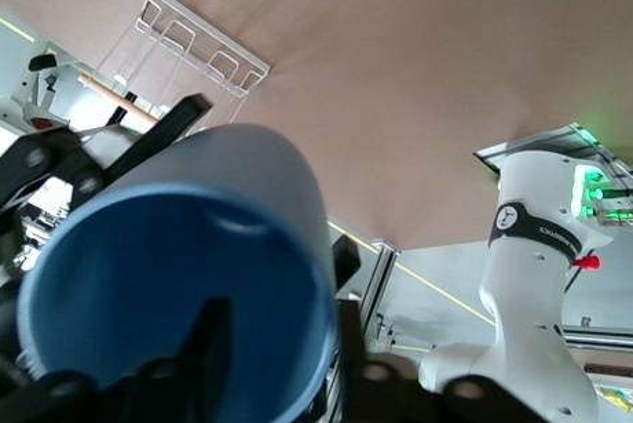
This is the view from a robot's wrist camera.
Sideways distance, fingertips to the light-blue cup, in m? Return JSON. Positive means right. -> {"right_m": -0.033}
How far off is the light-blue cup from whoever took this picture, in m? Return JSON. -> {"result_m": 0.242}
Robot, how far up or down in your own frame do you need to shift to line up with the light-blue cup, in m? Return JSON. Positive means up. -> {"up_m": 0.014}
